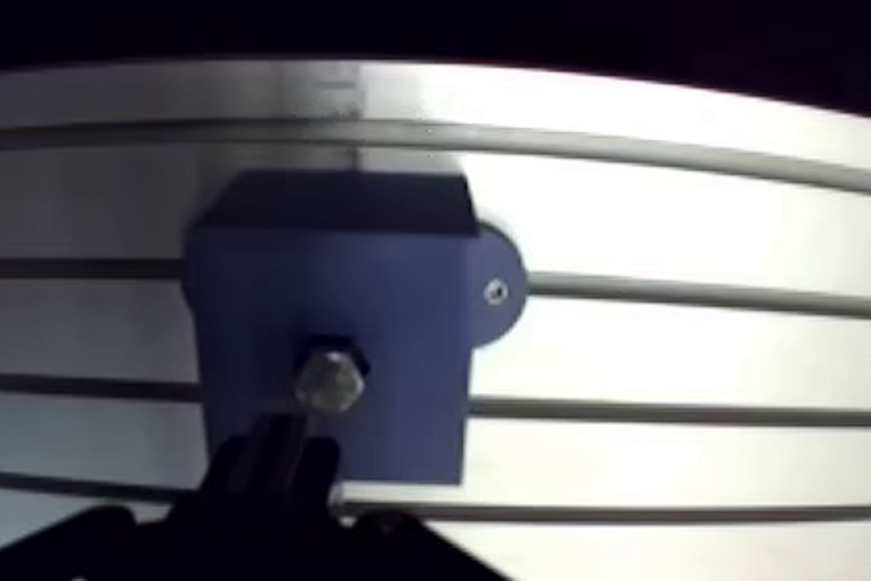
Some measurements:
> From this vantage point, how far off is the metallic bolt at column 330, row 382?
Approx. 20 cm
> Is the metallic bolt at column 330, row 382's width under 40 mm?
Yep
